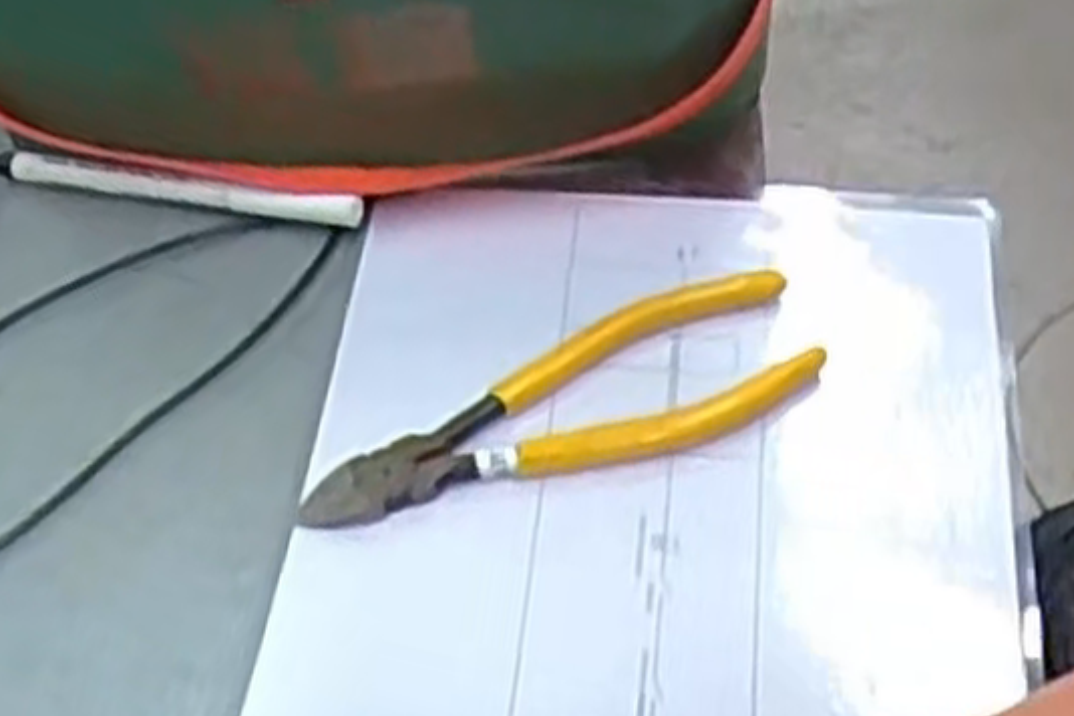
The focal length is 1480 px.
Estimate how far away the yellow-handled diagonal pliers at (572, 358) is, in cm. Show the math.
Edge pixels: (297, 520), (821, 348)
Real size parallel to the image plane ≈ 17.3 cm
Size in pixels = √((821 − 297)² + (520 − 348)²) = 552 px
Distance from the camera = focal length × real size / size in pixels = 1480 × 17.3 / 552 = 46.4 cm
